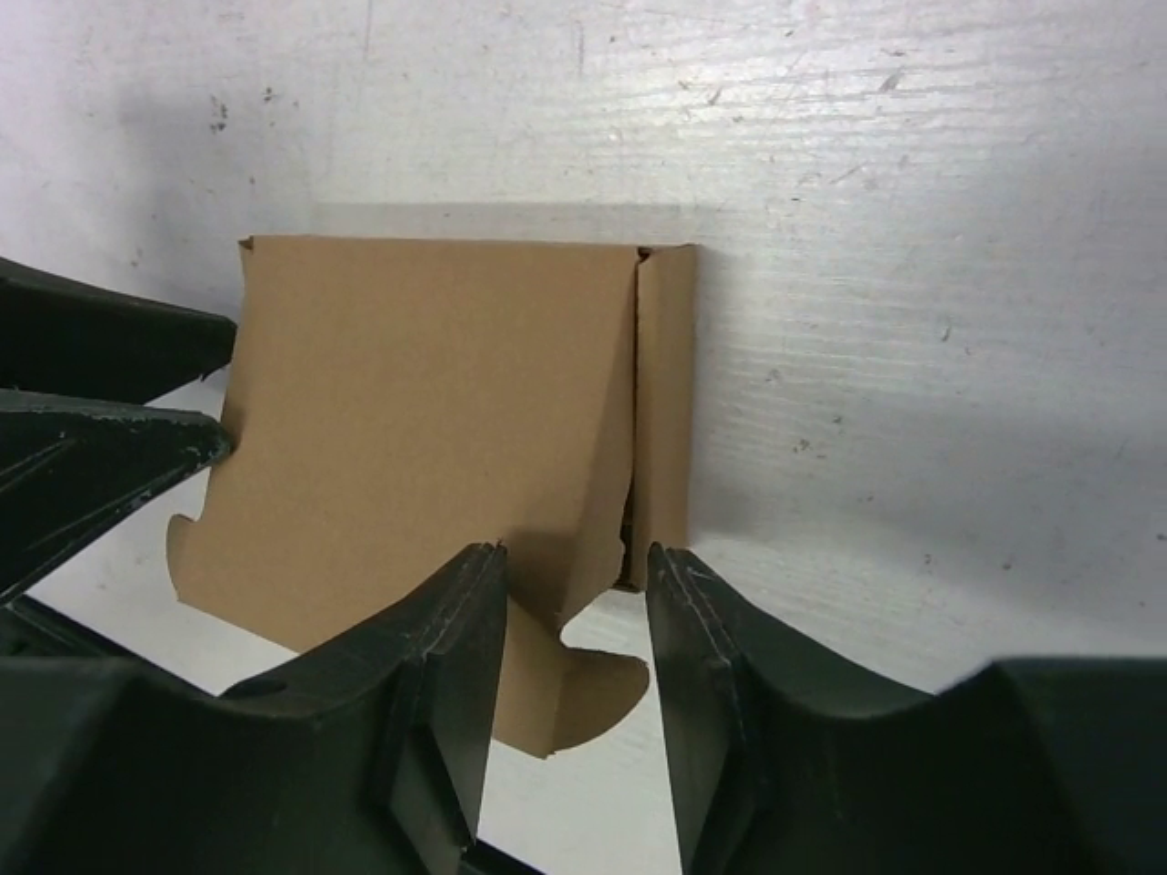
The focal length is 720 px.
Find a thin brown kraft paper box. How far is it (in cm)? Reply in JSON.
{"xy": [434, 396], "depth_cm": 16.9}
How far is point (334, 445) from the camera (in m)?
0.182
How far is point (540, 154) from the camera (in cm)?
18.2
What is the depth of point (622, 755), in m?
0.233
